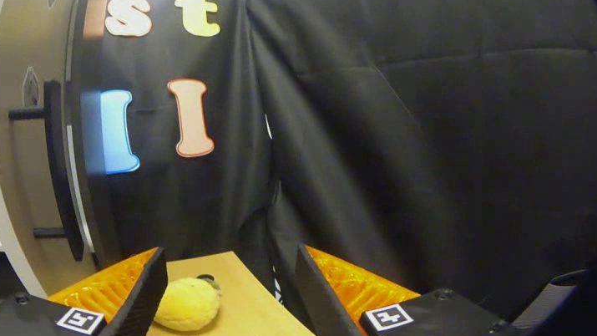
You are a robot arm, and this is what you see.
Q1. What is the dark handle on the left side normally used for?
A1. It is used for pulling a door open or closed.

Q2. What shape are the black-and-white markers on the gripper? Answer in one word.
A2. Square

Q3. Find the depth of the yellow plush fruit @ (188,304). I need it in cm. Just the number.
A3. 46.9

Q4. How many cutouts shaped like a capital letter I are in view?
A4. Two cutouts

